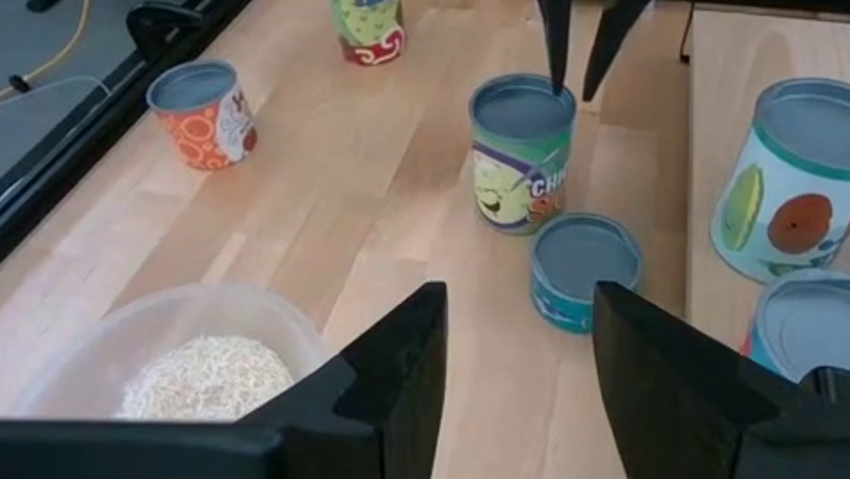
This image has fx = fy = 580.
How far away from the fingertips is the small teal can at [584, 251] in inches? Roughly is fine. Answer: 9in
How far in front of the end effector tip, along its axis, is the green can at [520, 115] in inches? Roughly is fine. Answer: 10in
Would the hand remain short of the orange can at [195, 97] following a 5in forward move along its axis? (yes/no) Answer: yes
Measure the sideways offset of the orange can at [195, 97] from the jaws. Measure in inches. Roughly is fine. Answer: 8in left
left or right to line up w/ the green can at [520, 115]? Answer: right
